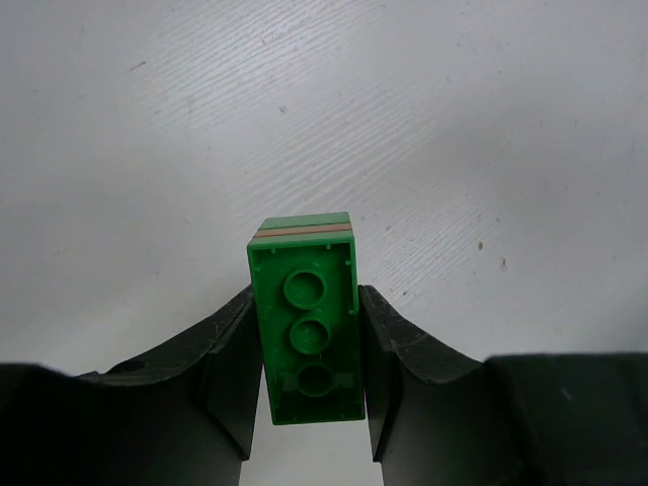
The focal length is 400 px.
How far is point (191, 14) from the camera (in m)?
0.218
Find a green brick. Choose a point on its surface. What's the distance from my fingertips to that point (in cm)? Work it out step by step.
Where the fingertips would meet: at (311, 291), depth: about 14.9 cm
Green brick: at (307, 334), depth: about 12.9 cm
Forward = object depth - fingertip depth = 12.9 - 14.9 = -2.0 cm
Right of the fingertips: about -0.1 cm
Down from the fingertips: about 1.2 cm
Distance = sqrt(forward^2 + right^2 + down^2) = sqrt((-2.0)^2 + (-0.1)^2 + 1.2^2) = 2.3 cm
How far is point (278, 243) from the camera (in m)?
0.120
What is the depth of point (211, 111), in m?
0.227
